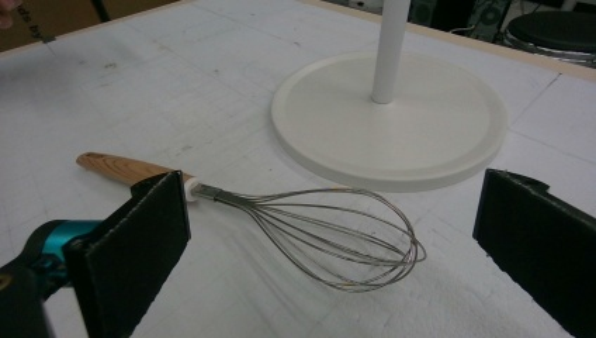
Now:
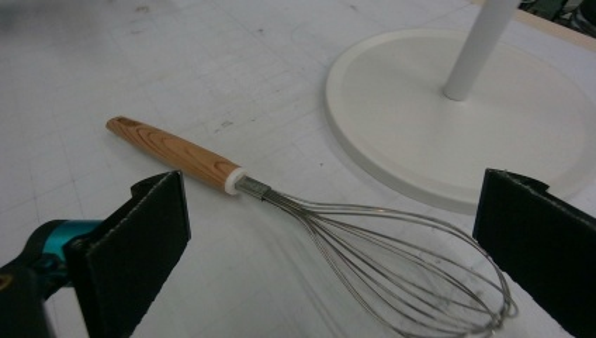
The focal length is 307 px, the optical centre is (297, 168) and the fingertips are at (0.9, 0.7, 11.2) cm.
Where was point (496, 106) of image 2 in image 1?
[417, 103]
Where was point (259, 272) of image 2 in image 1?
[216, 262]
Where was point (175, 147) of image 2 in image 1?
[137, 168]
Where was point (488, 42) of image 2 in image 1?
[395, 51]
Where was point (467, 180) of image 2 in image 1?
[398, 164]
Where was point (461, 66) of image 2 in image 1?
[381, 75]
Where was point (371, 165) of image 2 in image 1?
[312, 163]
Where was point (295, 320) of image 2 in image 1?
[249, 297]
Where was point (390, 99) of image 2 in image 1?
[327, 109]
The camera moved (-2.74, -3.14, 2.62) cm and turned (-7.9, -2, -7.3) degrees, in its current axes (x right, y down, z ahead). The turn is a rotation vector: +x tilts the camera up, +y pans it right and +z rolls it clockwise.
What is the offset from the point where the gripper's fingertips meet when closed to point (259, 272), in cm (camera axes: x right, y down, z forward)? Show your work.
In image 1: (216, 262)
Lens distortion: small
With the camera's turn undone = (216, 262) rotated by (7.9, 2, 7.3) degrees = (221, 207)
Parallax in y = 207 - 272 = -65 px
Pixels from centre = 207 - 168 = 39 px
Depth = (focal length × move down - pixels from centre × move ahead) / parallax = (307 × (-3.14) - 39 × 2.62) / (-65) = (-963.98 - 102.18) / (-65) = -1066.16 / (-65) = 16.4 cm
Right of the camera = (x - centre x) × depth / focal length = (259 - 297) × 16.4 / 307 = -2.0 cm
Down from the camera = (y - centre y) × depth / focal length = (272 - 168) × 16.4 / 307 = 5.6 cm
From the fingertips = (right, down, depth) - fingertips = (-2.0, 5.6, 16.4) - (0.9, 0.7, 11.2) = (-2.9, 4.9, 5.2) cm
Between the fingers? no
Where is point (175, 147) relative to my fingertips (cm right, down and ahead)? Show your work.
In image 1: (137, 168)
Lens distortion: small
With the camera's turn undone = (137, 168) rotated by (7.9, 2, 7.3) degrees = (152, 106)
Parallax in y = 106 - 147 = -41 px
Pixels from centre = 106 - 168 = -62 px
Depth = (focal length × move down - pixels from centre × move ahead) / parallax = (307 × (-3.14) - (-62) × 2.62) / (-41) = (-963.98 - (-162.44)) / (-41) = -801.54 / (-41) = 19.5 cm
Right of the camera = (x - centre x) × depth / focal length = (175 - 297) × 19.5 / 307 = -7.7 cm
Down from the camera = (y - centre y) × depth / focal length = (147 - 168) × 19.5 / 307 = -1.3 cm
From the fingertips = (right, down, depth) - fingertips = (-7.7, -1.3, 19.5) - (0.9, 0.7, 11.2) = (-8.6, -2.0, 8.3) cm
Between the fingers? no
